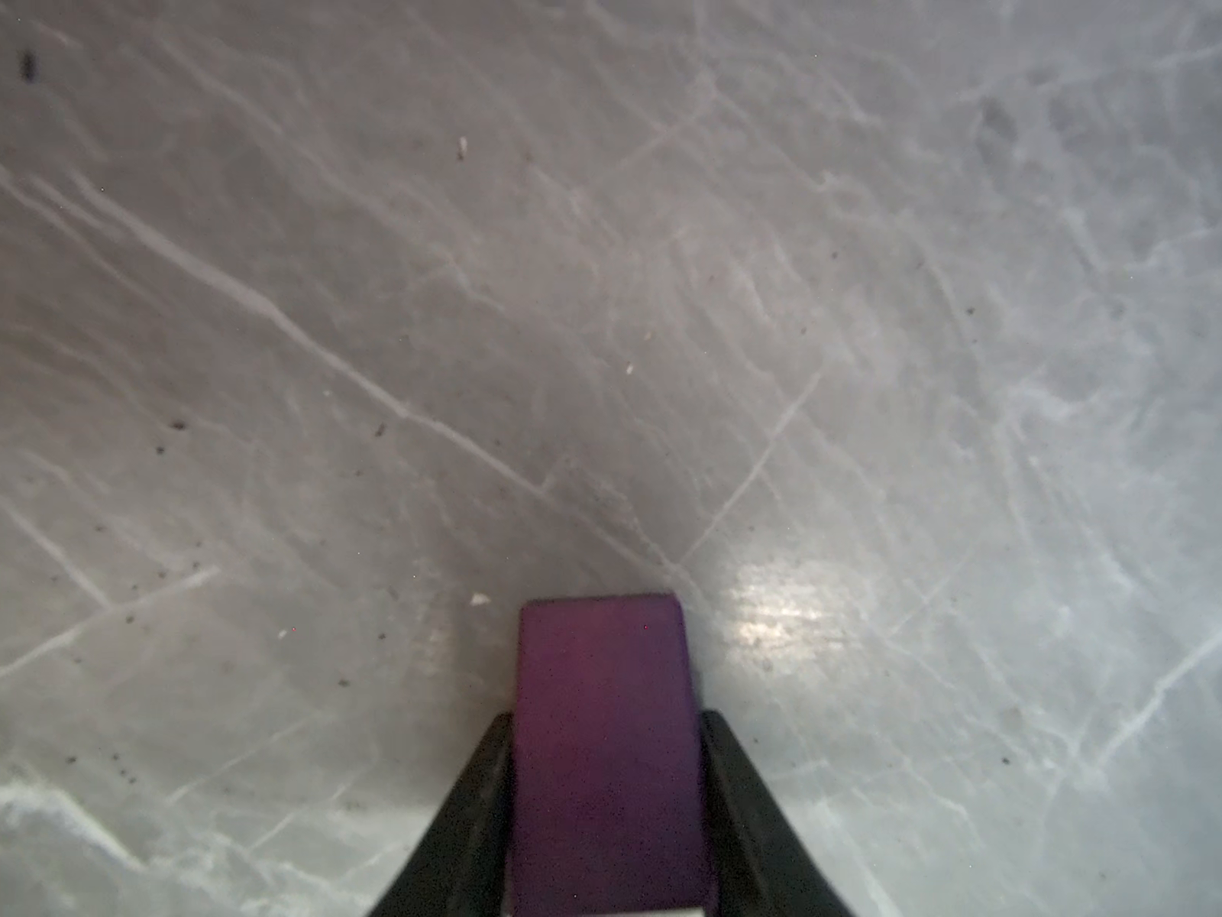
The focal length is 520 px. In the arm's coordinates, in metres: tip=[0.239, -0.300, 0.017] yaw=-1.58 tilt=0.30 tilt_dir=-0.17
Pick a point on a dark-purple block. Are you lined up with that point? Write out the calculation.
Dark-purple block: pixel (609, 848)
Going straight down, the gripper lands at: (604, 748)
Error right in the picture ≈ 0.000 m
Error up in the picture ≈ -0.002 m
Picture right, in the arm's axes = (cos(yaw), sin(yaw)) = (cos(-1.58), sin(-1.58)) = (-0.009, -1.000)
Picture up, in the arm's axes = (-sin(yaw), cos(yaw)) = (1.000, -0.009)
Move = error right * picture right + error up * picture up = 0.000 * (-0.009, -1.000) + (-0.002) * (1.000, -0.009) = (-0.002, 0.000) m
Goal = tip + move = (0.239, -0.300) + (-0.002, 0.000) = (0.237, -0.300) m
Length of the move = sqrt((-0.002)^2 + 0.000^2) = 0.002 m
Lined up (within 0.02 m)? 0.002 < 0.02, so yes
